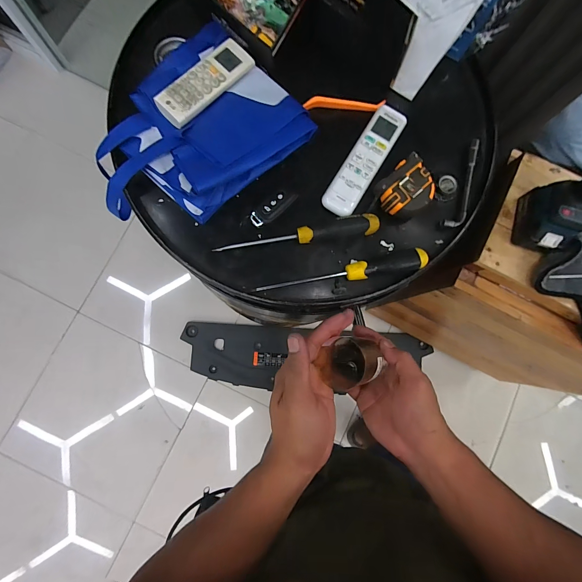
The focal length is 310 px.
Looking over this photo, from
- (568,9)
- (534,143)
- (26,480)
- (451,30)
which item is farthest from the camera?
(26,480)

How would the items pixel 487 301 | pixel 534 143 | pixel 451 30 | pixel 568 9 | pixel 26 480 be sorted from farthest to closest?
pixel 26 480
pixel 534 143
pixel 487 301
pixel 568 9
pixel 451 30

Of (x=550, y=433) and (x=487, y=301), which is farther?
(x=550, y=433)

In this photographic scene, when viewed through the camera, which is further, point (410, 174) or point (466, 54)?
point (466, 54)

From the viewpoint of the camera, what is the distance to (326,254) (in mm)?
449

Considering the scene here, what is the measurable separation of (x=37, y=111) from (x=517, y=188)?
6.993 feet

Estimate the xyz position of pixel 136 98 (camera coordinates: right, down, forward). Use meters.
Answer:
(-0.222, -0.274, 0.439)

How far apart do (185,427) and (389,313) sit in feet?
3.037

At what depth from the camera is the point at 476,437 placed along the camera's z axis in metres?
1.286

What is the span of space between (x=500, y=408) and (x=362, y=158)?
1.362 metres

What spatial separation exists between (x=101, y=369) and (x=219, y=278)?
113.2cm

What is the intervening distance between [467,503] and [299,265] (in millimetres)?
324

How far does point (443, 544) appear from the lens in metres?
0.311

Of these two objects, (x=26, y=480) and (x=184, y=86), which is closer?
(x=184, y=86)

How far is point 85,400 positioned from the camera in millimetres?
1288

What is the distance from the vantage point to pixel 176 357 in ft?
4.090

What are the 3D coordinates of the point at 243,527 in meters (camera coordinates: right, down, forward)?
(-0.043, 0.212, 0.266)

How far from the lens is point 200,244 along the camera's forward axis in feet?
1.457

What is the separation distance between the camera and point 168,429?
1.211 metres

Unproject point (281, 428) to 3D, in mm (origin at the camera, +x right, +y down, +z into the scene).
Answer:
(-9, 118, 260)

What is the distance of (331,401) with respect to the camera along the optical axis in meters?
0.314

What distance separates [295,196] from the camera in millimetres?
434

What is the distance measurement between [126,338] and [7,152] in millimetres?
1047
